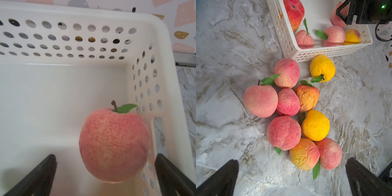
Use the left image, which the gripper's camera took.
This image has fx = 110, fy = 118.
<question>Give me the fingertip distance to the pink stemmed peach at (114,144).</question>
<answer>That's about 1.8 cm.</answer>
